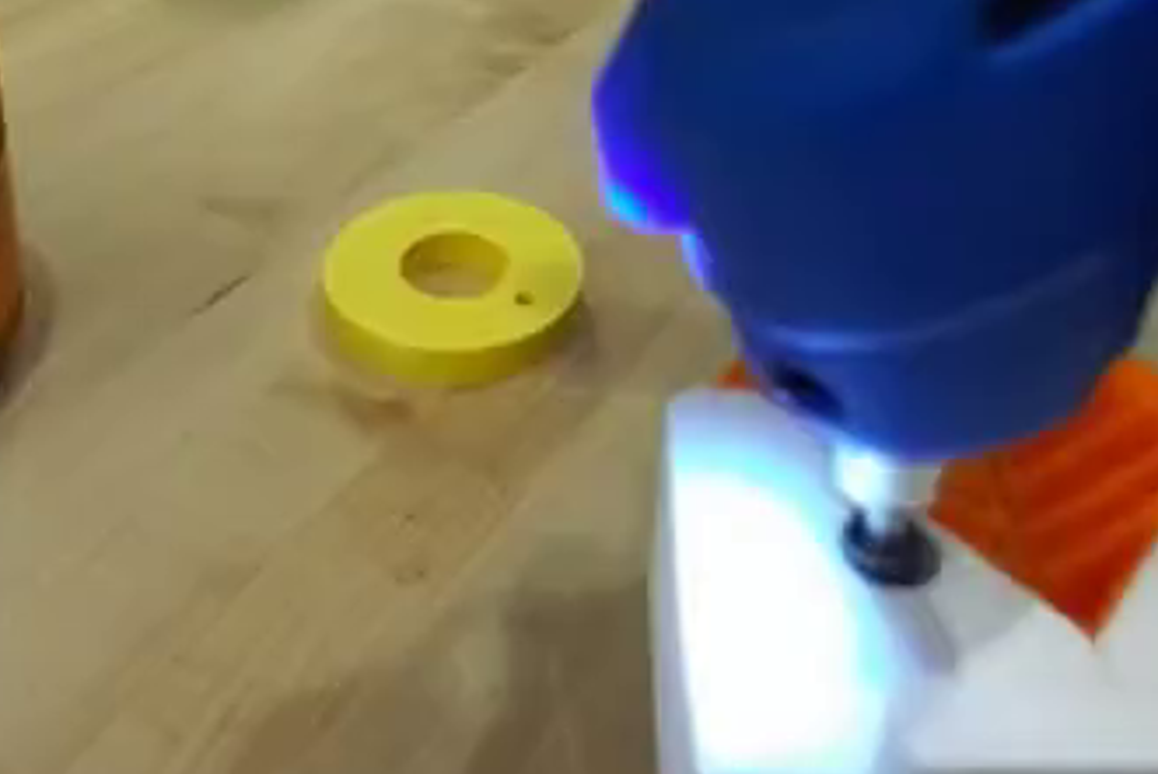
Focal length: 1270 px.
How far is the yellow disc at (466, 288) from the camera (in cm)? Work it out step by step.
Real span: about 8.4 cm
Endpoints: (323, 288), (579, 288)
Span in pixels = 579 - 323 = 256 px
Depth = focal length * real span / span in pixels = 1270 * 8.4 / 256 = 41.7 cm
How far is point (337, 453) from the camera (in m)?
0.382
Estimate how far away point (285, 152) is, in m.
0.513
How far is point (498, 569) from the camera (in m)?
0.350
